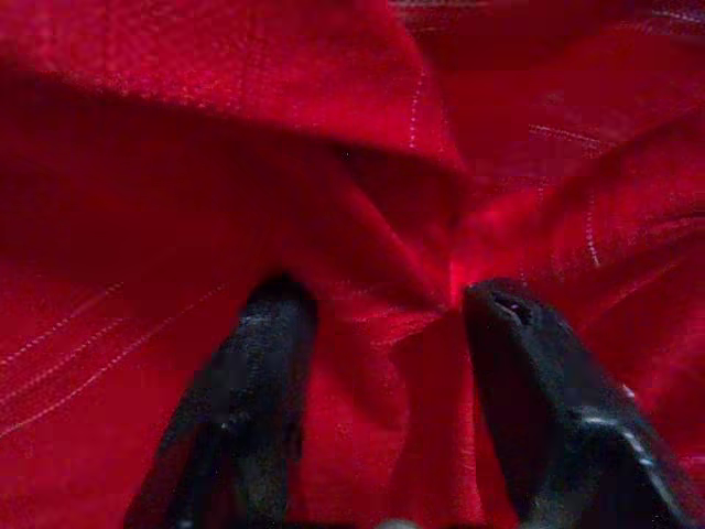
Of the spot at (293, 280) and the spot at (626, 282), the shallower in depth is the spot at (293, 280).
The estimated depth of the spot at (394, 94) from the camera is 7 cm.
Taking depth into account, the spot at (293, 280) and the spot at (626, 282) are 8 cm apart.
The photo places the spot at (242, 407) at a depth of 6 cm.
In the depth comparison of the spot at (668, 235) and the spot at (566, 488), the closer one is the spot at (566, 488).
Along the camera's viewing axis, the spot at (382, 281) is 10 cm out.
